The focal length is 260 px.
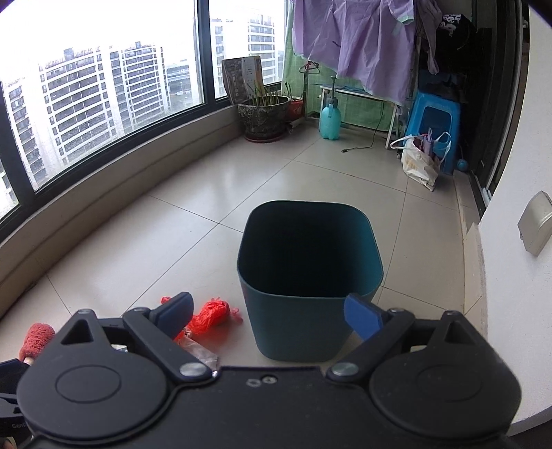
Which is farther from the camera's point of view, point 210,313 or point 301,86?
point 301,86

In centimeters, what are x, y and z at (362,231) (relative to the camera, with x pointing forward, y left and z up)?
(44.8, -15.7, 0.8)

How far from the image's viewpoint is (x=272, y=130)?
4.700ft

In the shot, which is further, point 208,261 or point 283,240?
point 208,261

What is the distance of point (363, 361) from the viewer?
2.36 inches

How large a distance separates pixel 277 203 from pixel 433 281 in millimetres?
558

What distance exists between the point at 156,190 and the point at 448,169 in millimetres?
1531

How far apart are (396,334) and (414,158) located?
123.9cm

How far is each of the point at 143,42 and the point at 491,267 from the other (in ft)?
5.161

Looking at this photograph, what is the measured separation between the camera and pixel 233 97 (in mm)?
1415

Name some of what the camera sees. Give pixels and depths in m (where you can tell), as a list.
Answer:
- potted plant (264, 115): 1.340 m
- shopping bag (419, 162): 1.045 m
- bin (307, 269): 0.570 m
- teal spray bottle (330, 117): 1.388 m
- red bag (212, 311): 0.552 m
- blue stool (435, 127)

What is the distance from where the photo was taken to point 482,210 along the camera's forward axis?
2.801 ft

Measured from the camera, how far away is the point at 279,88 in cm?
168.6

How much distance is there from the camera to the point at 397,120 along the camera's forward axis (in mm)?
1294

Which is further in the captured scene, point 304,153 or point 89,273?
point 304,153

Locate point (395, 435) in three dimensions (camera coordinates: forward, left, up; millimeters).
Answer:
(34, -23, -38)

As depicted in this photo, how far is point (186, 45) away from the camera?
39.79 inches

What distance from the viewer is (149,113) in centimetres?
103.8
